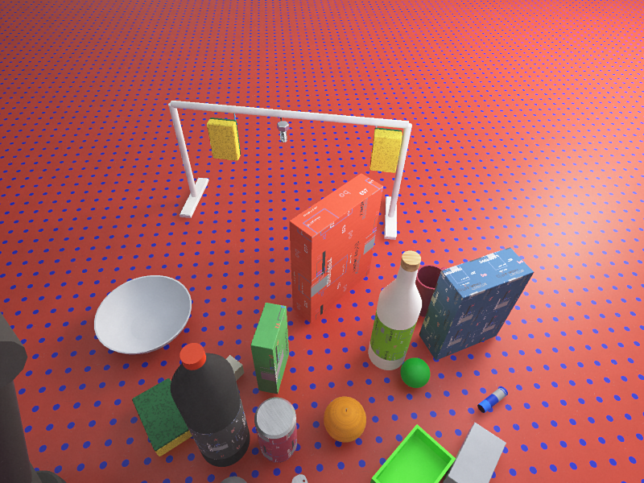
How far are the bowl at pixel [142, 315] and the bottle at pixel [396, 315] from each other? Reply in plain English.
My estimate is 55.9 cm.
Checking: how far is the bottle at pixel [396, 315] from my camera right now? Reply in plain English.
I'd estimate 74.7 cm.
How far apart are the box at pixel [333, 245] and the sponge at pixel [224, 138] in real space, point to point? Reply in plain English.
About 41.0 cm, straight-line.
What distance separates the bowl at pixel [142, 315] from the camera? Reply in plain English.
About 95.3 cm.
Work out which of the box at pixel [333, 245] and the sponge at pixel [224, 138] is closer to the camera. Reply in plain English.
Pretty sure it's the box.
What's the camera depth reading for the spot at pixel [393, 375]? Reply in plain English.
Depth: 87.5 cm.
